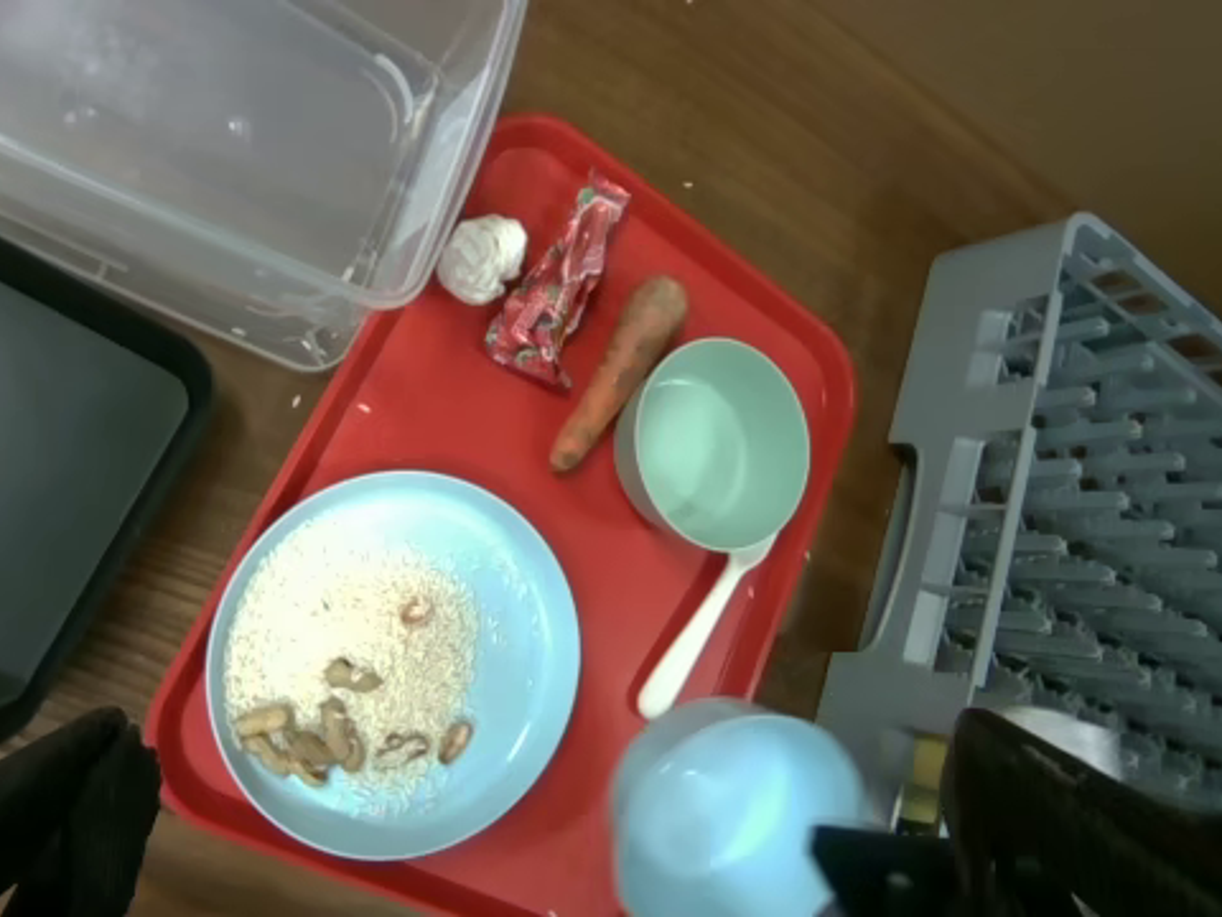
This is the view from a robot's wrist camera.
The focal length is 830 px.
Operator: the pale blue plate at [426, 510], width
I need it in inches. Use a full sentence.
Robot: The pale blue plate at [426, 510] is approximately 7 inches in width.
Operator: What's the camera depth reading for the pale blue plate at [426, 510]? I need it in inches. Use a full sentence.
Robot: From the viewpoint of this photo, the pale blue plate at [426, 510] is 17 inches away.
